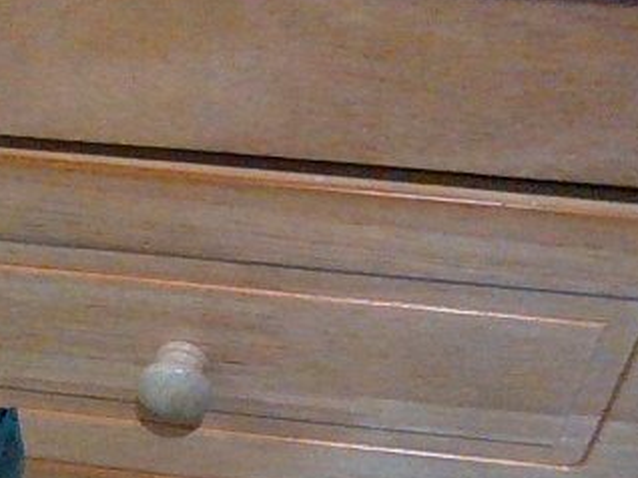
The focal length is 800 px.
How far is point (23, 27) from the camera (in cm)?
20.6
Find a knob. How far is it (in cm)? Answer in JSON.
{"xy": [171, 382], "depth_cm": 27.5}
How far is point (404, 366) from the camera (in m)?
0.269
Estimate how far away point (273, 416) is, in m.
0.291
